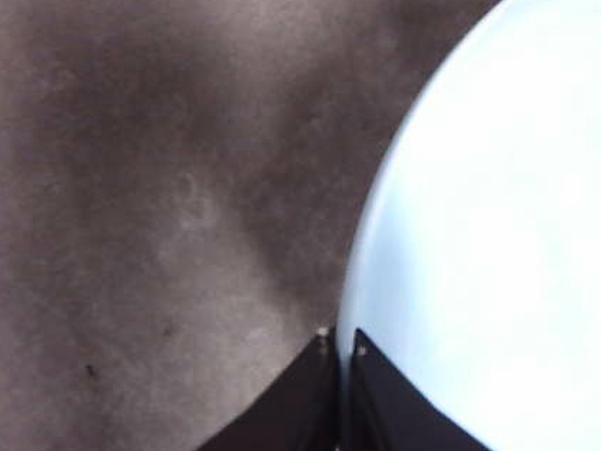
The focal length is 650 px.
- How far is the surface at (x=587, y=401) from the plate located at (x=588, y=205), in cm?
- approx 5.8 cm
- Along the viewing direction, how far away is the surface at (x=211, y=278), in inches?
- I'd estimate 9.9 in.
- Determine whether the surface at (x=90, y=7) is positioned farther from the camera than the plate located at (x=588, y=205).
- Yep.
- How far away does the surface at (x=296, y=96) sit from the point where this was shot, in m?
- About 0.266 m.
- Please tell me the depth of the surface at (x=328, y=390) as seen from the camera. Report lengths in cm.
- Somewhere near 10.9 cm.
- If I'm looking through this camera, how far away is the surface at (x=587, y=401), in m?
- Somewhere near 0.188 m.
